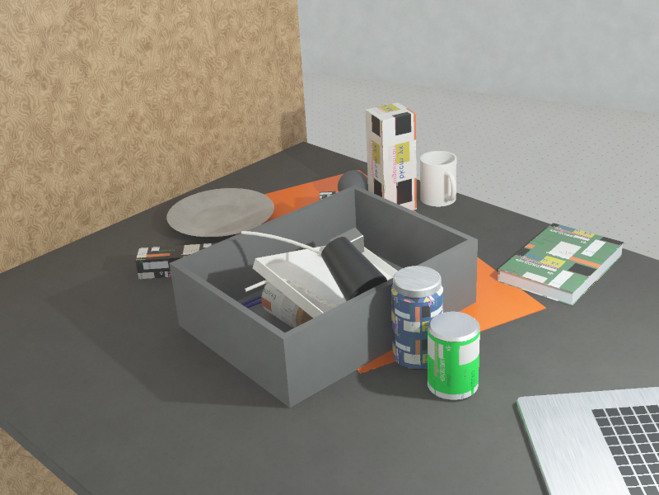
Prompt: Let me know whether the surface at 298,49 is farther from the camera than 10 ft.
Response: no

Prompt: What's the distance to the jar at 413,313 from the camera position? Use feet.
Response: 4.4 ft

Prompt: I want the one farther from the camera, the cup at 350,268 or the plate at 220,212.
Response: the plate

Prompt: Which has more distance from the camera: the box at 392,153 or the surface at 180,278?
Response: the box at 392,153

Prompt: Distance between the jar at 413,313 and the box at 392,153 please
Use feet.
Response: 1.7 ft

Prompt: Distance from camera: which is greater, the surface at 641,479 or the surface at 357,337?
Response: the surface at 357,337

